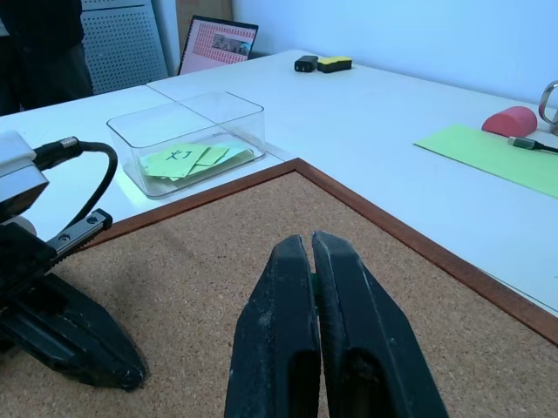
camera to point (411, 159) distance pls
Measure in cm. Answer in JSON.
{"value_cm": 37.2}
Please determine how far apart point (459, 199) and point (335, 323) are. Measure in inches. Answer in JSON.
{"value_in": 11.4}
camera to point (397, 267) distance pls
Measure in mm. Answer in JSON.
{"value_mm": 231}
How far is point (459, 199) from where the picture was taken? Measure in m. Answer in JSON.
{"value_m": 0.306}
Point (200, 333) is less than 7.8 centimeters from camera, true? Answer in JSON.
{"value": false}
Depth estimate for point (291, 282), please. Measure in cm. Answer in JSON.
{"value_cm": 7.0}
